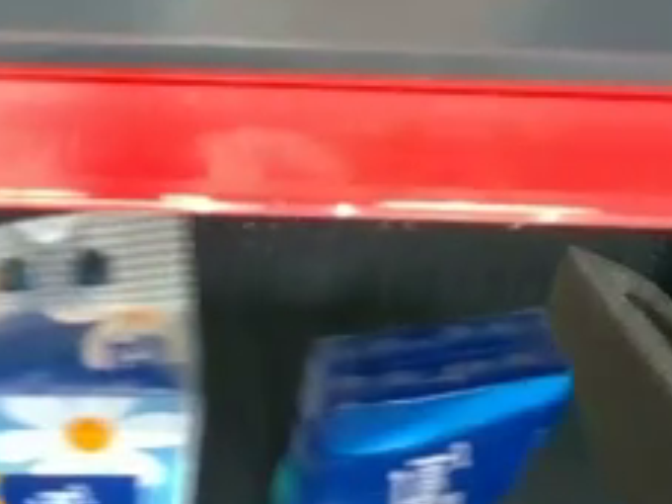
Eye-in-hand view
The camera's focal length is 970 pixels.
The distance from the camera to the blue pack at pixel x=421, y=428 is 0.55 meters.
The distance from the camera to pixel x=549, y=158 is 0.31 meters.
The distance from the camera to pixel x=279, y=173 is 0.29 meters.
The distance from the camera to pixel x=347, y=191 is 0.30 meters.
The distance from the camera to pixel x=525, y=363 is 0.56 meters.
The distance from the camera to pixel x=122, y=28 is 0.28 meters.
